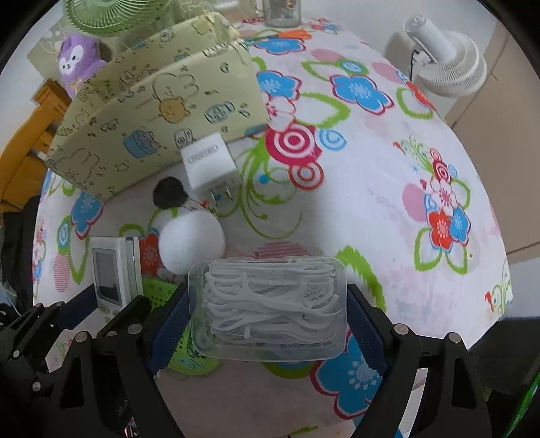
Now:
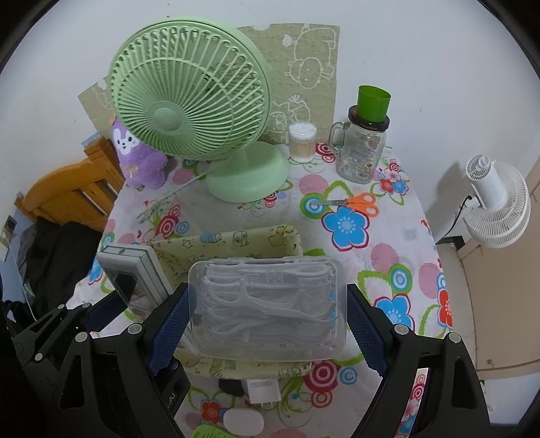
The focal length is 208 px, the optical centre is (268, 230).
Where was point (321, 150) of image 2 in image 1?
[248, 21]
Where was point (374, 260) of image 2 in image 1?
[316, 56]
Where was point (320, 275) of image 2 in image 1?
moved
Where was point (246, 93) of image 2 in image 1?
out of view
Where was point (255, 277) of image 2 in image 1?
moved
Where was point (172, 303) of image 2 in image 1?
on the gripper
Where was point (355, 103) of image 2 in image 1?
out of view
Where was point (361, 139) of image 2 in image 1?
out of view
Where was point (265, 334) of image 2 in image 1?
moved
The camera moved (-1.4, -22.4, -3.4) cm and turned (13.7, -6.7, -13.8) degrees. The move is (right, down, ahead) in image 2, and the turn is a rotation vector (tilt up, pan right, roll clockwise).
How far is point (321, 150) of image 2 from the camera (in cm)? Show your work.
Match in image 1: (248, 21)
Lens distortion: too large to triangulate
Estimated depth ≈ 44.1 cm
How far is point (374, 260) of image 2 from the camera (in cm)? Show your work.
Match in image 1: (316, 56)
Lens distortion: too large to triangulate
Estimated depth ≈ 29.8 cm
